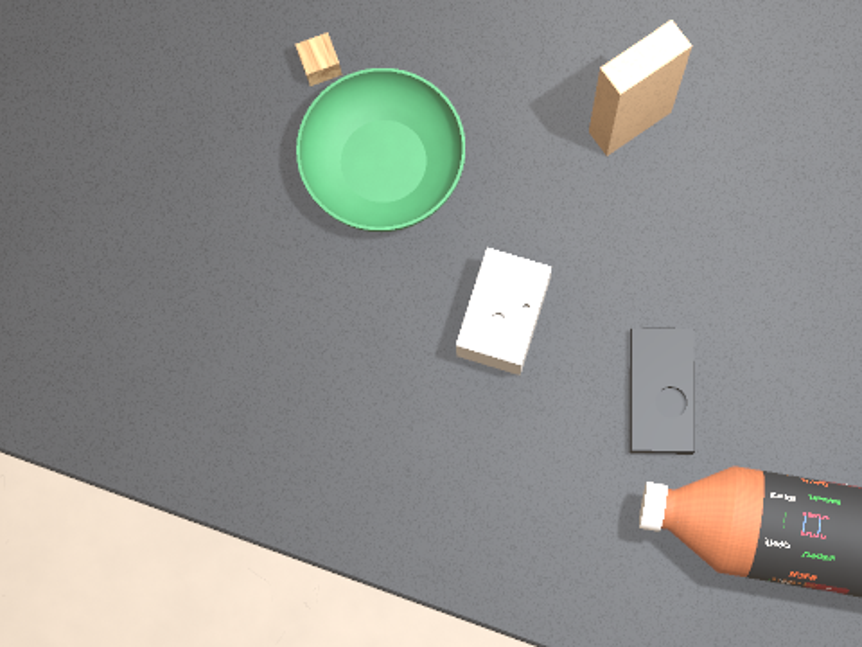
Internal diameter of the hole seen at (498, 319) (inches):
0.4
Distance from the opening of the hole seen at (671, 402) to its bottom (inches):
0.2
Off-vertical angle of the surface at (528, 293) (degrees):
89
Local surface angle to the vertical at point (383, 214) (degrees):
58
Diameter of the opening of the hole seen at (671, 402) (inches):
0.8
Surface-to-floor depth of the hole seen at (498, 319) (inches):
0.3
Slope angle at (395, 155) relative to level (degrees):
0
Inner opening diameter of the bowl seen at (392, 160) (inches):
4.3
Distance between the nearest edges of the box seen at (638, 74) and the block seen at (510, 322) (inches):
3.8
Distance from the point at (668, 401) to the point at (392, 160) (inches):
9.9
